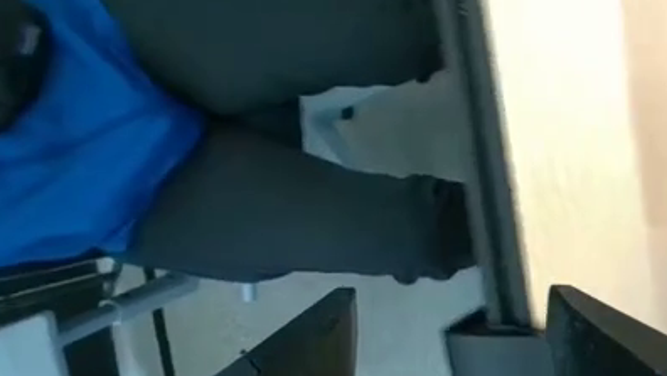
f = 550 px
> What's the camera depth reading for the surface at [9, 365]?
roughly 0.67 meters
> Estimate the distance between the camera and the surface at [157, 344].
roughly 1.78 meters
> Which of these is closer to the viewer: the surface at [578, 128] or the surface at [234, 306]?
the surface at [578, 128]
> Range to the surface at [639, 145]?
roughly 0.17 meters
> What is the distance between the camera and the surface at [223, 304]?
roughly 1.55 meters
